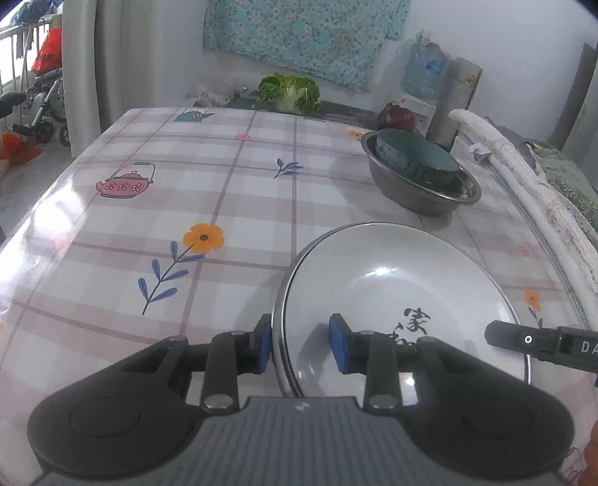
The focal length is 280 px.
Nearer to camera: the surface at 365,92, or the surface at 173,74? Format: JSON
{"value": "surface at 173,74"}
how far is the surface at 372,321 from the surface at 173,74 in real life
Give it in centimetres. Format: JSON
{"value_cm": 187.3}
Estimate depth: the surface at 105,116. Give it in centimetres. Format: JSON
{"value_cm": 112.3}
